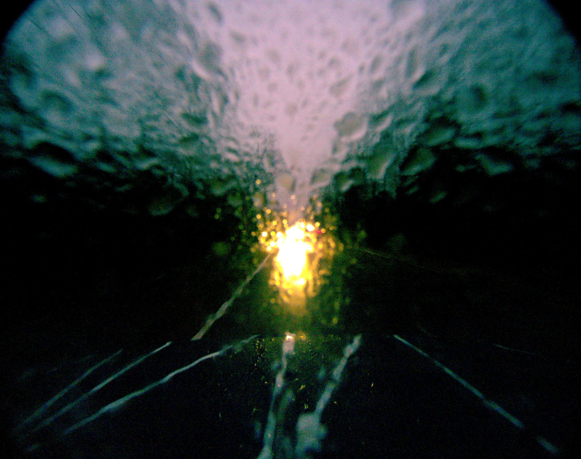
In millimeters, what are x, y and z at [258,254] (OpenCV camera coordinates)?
(-2451, 1657, 14907)

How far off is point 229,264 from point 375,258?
8137mm

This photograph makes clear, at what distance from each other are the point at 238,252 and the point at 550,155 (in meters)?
32.1

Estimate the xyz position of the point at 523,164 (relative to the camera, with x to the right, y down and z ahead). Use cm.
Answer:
(1301, -375, 1142)

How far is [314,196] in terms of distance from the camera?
61.4m

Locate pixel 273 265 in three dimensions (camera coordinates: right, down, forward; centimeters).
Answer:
(-87, 162, 983)

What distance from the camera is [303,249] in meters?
16.7

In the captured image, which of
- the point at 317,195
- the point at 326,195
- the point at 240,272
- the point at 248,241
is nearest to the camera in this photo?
the point at 240,272

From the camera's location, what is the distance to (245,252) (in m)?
16.4

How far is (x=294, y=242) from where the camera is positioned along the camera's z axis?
2775 centimetres

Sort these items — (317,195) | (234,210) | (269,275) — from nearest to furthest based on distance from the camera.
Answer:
(269,275)
(234,210)
(317,195)

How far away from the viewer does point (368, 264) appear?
30.8ft

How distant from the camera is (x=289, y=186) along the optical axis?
125 ft

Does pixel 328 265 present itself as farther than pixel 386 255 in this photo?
No

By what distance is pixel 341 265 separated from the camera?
367 inches

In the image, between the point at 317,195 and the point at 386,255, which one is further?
the point at 317,195

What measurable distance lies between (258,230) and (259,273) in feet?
194

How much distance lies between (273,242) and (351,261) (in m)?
18.3

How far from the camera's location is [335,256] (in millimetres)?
12460

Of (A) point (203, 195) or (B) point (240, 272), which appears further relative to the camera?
(A) point (203, 195)

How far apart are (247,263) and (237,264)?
22.4 inches

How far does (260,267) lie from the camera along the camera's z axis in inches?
372

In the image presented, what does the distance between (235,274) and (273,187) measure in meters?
62.3
